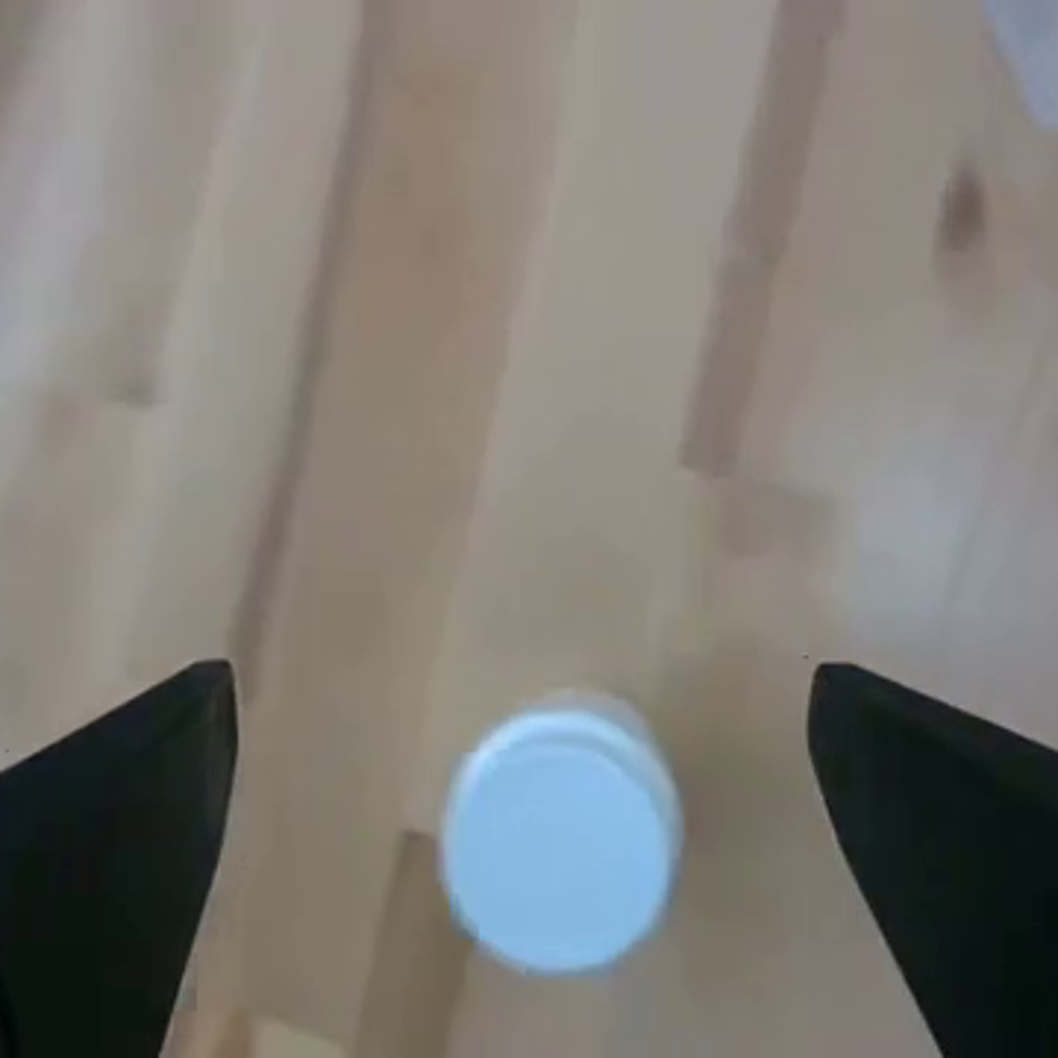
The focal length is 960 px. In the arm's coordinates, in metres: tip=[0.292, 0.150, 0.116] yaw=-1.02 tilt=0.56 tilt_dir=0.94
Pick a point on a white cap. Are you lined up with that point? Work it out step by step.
White cap: pixel (565, 806)
Going straight down, the gripper lands at: (608, 700)
Error right in the picture: about -0.003 m
Error up in the picture: about -0.018 m
Picture right, in the arm's axes = (cos(yaw), sin(yaw)) = (cos(-1.02), sin(-1.02)) = (0.523, -0.852)
Picture up, in the arm's axes = (-sin(yaw), cos(yaw)) = (0.852, 0.523)
Move = error right * picture right + error up * picture up = -0.003 * (0.523, -0.852) + (-0.018) * (0.852, 0.523) = (-0.017, -0.007) m
New position = tip + move = (0.292, 0.150) + (-0.017, -0.007) = (0.275, 0.143) m
Length of the move = sqrt((-0.017)^2 + (-0.007)^2) = 0.018 m
Lined up (within 0.02 m)? 0.018 < 0.02, so yes
